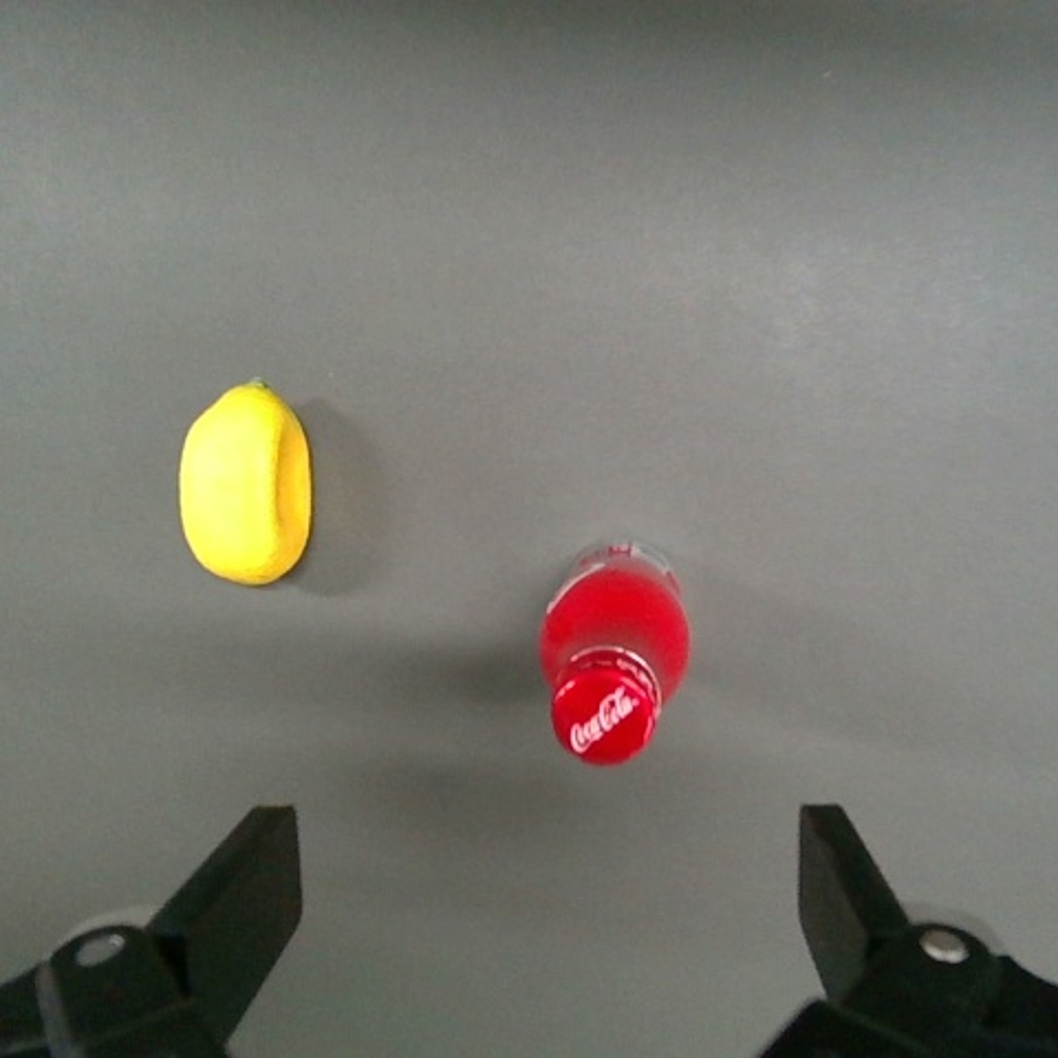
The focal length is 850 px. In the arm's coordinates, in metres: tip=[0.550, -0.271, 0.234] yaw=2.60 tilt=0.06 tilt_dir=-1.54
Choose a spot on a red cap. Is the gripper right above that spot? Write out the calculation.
Red cap: at (605, 699)
Where the gripper would land: (560, 728)
Offset right in the picture ≈ 0.011 m
Offset up in the picture ≈ 0.008 m
Picture right, in the arm's axes = (cos(yaw), sin(yaw)) = (cos(2.60), sin(2.60)) = (-0.857, 0.516)
Picture up, in the arm's axes = (-sin(yaw), cos(yaw)) = (-0.516, -0.857)
Move = offset right × picture right + offset up × picture up = 0.011 × (-0.857, 0.516) + 0.008 × (-0.516, -0.857) = (-0.014, -0.001) m
Target = tip + move = (0.550, -0.271) + (-0.014, -0.001) = (0.536, -0.272) m
Distance to move = √((-0.014)² + (-0.001)²) = 0.014 m
Lined up (within 0.02 m)? 0.014 < 0.02, so yes
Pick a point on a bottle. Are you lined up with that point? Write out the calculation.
Bottle: at (613, 644)
Where the gripper would land: (560, 728)
Offset right in the picture ≈ 0.013 m
Offset up in the picture ≈ 0.017 m
Picture right, in the arm's axes = (cos(yaw), sin(yaw)) = (cos(2.60), sin(2.60)) = (-0.857, 0.516)
Picture up, in the arm's axes = (-sin(yaw), cos(yaw)) = (-0.516, -0.857)
Move = offset right × picture right + offset up × picture up = 0.013 × (-0.857, 0.516) + 0.017 × (-0.516, -0.857) = (-0.020, -0.008) m
Target = tip + move = (0.550, -0.271) + (-0.020, -0.008) = (0.530, -0.279) m
Distance to move = √((-0.020)² + (-0.008)²) = 0.022 m
Lined up (within 0.02 m)? 0.022 ≥ 0.02, so no
